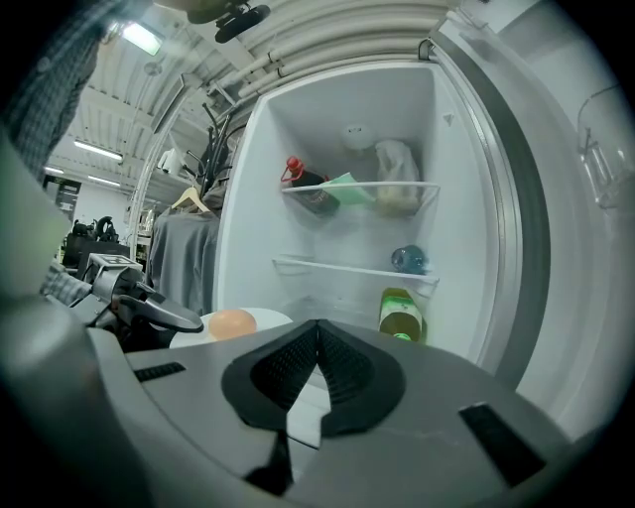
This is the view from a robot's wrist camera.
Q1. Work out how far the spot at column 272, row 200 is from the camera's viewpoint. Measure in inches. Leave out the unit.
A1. 15

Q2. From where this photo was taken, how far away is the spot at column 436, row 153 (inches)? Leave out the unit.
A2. 10

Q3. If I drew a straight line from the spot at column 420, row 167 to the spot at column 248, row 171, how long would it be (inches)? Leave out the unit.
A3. 19

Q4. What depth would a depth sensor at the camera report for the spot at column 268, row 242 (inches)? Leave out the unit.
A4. 15

